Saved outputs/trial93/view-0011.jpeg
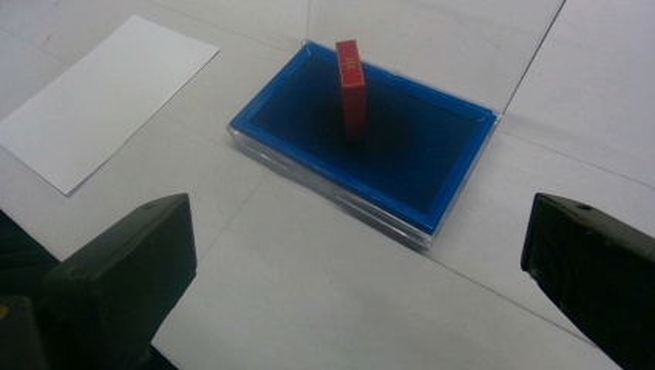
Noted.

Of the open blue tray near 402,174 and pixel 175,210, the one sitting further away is the open blue tray near 402,174.
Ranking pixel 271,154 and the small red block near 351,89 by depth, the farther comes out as pixel 271,154.
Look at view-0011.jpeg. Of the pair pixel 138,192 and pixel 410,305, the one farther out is pixel 138,192.
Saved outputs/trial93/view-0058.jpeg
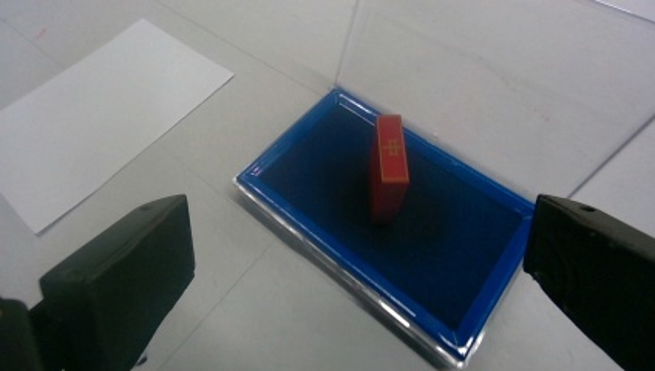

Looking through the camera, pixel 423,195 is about 168 mm away.
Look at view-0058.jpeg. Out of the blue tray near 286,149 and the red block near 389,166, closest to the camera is the red block.
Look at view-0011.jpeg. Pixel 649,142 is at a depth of 185 mm.
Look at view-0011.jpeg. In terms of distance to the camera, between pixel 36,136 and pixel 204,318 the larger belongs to pixel 36,136.
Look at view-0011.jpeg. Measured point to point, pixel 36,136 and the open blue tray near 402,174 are 259 mm apart.
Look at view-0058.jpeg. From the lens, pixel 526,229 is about 158 mm away.
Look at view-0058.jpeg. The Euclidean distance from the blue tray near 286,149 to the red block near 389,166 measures 73 mm.
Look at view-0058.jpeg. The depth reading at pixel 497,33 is 245 mm.
